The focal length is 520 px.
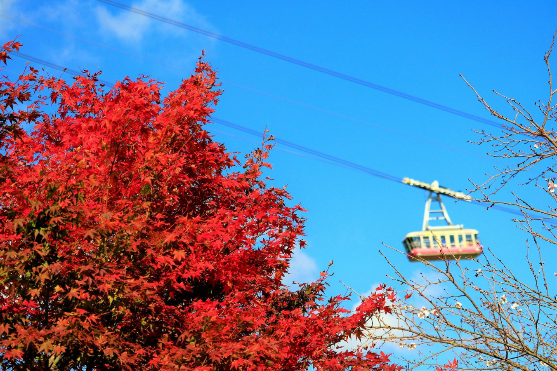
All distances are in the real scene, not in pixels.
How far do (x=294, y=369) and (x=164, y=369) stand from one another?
2.28 meters

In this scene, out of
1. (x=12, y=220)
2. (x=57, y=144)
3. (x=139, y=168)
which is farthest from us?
(x=57, y=144)

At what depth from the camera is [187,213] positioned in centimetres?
694

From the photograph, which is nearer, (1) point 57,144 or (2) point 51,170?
(2) point 51,170

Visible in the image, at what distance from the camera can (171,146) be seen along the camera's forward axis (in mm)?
7195

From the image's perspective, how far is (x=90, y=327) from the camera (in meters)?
5.68

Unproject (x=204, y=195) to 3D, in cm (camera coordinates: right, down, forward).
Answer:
(-111, 14, 775)

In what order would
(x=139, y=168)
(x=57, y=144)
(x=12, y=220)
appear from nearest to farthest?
(x=12, y=220) < (x=139, y=168) < (x=57, y=144)

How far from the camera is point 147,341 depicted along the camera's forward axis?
6527 millimetres

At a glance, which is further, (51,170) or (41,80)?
(41,80)

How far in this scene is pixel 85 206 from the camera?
18.9 feet

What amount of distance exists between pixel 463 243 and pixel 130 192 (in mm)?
35860

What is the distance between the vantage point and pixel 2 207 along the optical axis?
6.35 metres

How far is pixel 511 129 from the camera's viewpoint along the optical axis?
6148 millimetres

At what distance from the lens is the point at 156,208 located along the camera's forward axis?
6.79m

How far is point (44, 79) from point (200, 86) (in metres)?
2.53

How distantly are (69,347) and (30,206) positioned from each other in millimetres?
1634

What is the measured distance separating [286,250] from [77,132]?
145 inches

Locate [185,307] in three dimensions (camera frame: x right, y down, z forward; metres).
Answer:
(-1.26, 1.65, 7.06)

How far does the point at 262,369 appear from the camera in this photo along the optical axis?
252 inches

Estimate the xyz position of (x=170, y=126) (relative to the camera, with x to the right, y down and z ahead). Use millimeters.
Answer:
(-1480, -806, 7148)

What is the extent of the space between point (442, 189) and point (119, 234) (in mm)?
42583

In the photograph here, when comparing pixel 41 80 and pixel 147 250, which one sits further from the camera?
pixel 41 80
